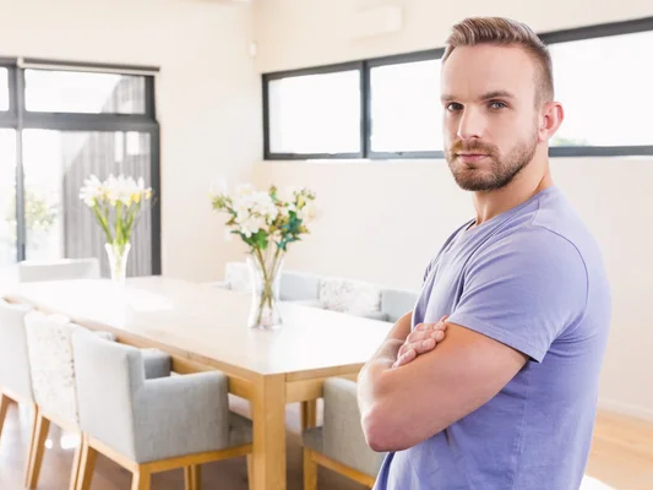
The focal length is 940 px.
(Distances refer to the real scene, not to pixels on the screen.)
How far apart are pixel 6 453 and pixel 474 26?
3930 millimetres

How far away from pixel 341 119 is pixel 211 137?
48.5 inches

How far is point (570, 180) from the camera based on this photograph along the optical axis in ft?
18.2

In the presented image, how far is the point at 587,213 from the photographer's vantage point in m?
5.44

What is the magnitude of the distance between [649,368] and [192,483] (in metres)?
2.72

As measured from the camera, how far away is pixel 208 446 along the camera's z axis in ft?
10.8

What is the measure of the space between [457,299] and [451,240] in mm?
234

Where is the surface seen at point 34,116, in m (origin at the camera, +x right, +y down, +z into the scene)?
(-2.24, -0.98, 7.29)

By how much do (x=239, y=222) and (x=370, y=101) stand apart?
3667 mm

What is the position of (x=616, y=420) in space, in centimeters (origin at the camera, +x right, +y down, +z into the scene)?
(160, 97, 518)

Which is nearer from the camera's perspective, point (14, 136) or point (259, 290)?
point (259, 290)

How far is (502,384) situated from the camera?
1153 mm

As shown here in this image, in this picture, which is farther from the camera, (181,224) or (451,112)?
(181,224)

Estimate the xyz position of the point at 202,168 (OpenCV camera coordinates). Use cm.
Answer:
(-106, -65, 807)

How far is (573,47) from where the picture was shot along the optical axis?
5.61 m

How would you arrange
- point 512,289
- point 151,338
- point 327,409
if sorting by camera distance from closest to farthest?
1. point 512,289
2. point 327,409
3. point 151,338

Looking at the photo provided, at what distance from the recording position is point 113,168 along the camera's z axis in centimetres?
774

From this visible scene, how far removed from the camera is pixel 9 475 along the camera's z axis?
4.20 m

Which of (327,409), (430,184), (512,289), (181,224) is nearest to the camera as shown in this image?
(512,289)

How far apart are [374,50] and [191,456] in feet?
14.4

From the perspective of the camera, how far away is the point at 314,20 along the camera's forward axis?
758 cm

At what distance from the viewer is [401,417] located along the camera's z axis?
1213mm

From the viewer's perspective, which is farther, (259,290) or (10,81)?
(10,81)
